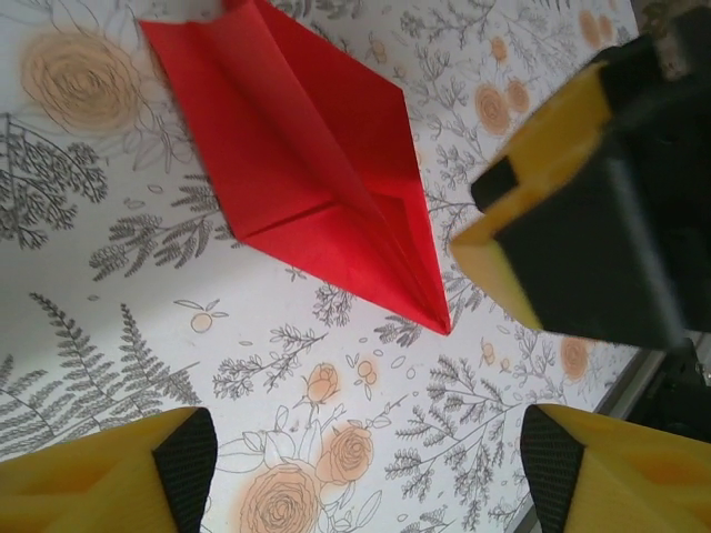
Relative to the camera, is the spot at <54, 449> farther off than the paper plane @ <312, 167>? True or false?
false
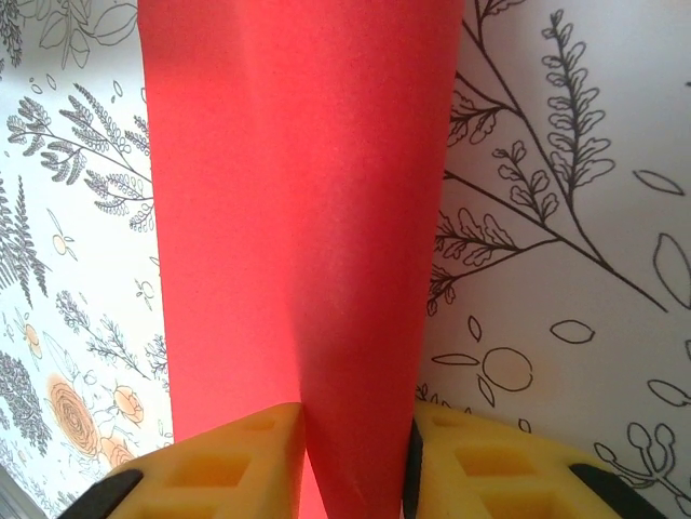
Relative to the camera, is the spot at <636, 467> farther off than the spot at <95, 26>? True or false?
false
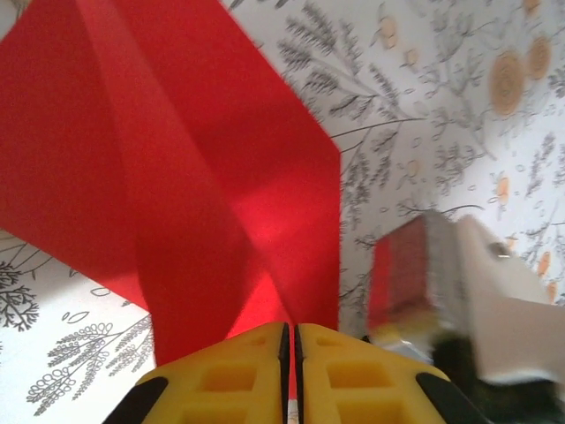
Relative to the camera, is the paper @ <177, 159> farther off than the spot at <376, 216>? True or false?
false
